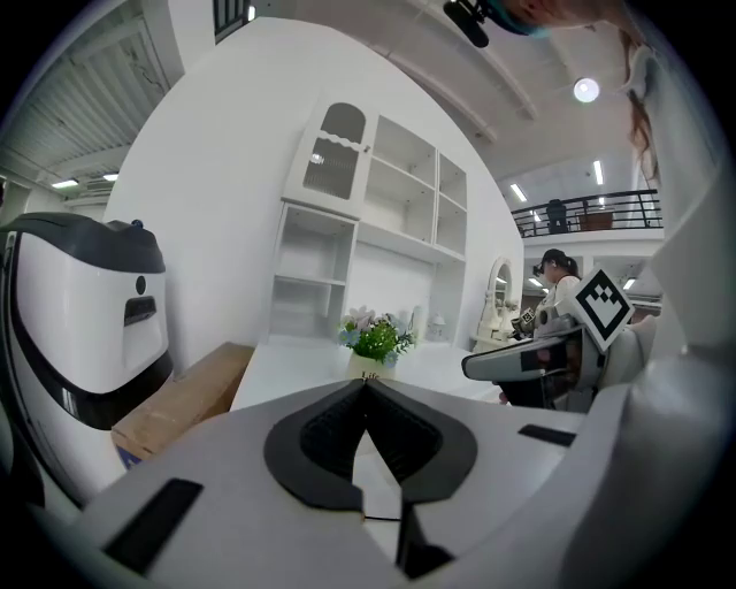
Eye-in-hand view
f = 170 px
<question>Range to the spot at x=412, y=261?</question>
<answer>approx. 1058 mm</answer>
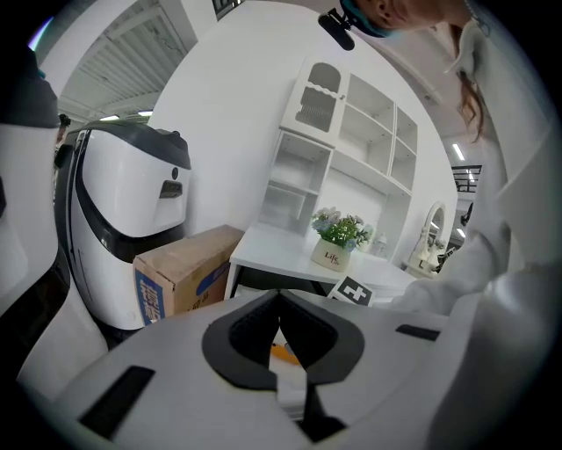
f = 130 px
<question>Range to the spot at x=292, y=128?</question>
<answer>approx. 551 mm</answer>
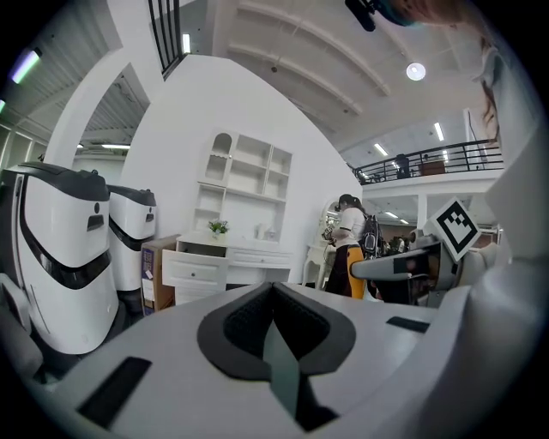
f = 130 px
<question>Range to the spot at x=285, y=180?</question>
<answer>approx. 1584 mm</answer>
